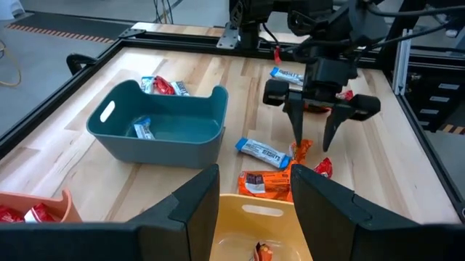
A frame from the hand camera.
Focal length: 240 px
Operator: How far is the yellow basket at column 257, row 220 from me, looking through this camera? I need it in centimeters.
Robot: About 28.3 cm
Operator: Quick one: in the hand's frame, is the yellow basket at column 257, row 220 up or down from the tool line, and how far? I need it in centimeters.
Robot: Down: 14.0 cm
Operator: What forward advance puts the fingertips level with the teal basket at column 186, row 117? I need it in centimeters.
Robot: About 34.3 cm
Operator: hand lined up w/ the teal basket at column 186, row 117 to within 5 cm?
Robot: No
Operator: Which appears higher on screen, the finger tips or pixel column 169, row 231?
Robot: The finger tips
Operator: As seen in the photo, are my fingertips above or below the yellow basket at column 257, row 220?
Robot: Above
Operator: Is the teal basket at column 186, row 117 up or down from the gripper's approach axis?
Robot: Down
